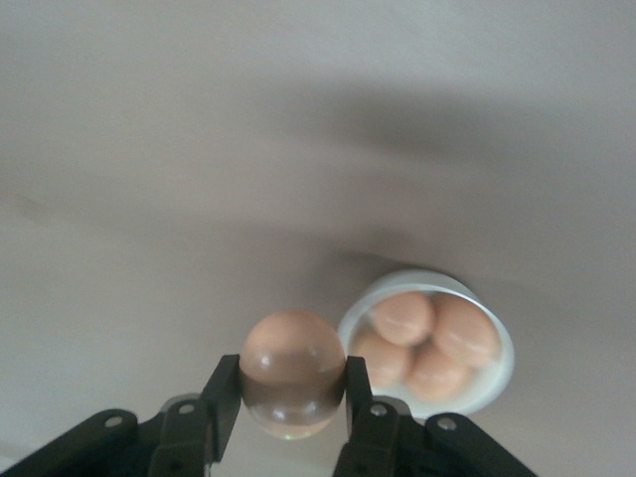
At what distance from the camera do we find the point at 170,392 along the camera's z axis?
1.371 ft

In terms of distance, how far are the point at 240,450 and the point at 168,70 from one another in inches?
15.64

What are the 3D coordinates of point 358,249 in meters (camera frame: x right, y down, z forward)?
(0.030, 0.008, 0.303)

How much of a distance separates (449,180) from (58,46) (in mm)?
305

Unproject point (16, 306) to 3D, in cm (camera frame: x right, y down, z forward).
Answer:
(-32.9, 7.2, 41.2)

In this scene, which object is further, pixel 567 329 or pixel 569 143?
pixel 567 329

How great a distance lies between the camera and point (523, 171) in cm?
25.6

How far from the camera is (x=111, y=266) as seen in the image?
362 mm

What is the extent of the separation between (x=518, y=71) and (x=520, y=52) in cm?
1.0

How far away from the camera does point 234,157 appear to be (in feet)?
0.961

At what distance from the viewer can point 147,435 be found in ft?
0.364

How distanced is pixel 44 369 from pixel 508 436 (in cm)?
50.7

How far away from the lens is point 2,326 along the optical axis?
1.408 ft

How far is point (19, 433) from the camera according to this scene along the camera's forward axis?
512 mm

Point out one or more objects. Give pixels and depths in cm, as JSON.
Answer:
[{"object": "bowl", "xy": [497, 389], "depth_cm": 27.3}, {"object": "orange-brown egg", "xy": [292, 370], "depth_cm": 13.2}]

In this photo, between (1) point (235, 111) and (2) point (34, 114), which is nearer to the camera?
(1) point (235, 111)

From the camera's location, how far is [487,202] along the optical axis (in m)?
0.269

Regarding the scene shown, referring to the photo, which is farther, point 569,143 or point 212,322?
point 212,322
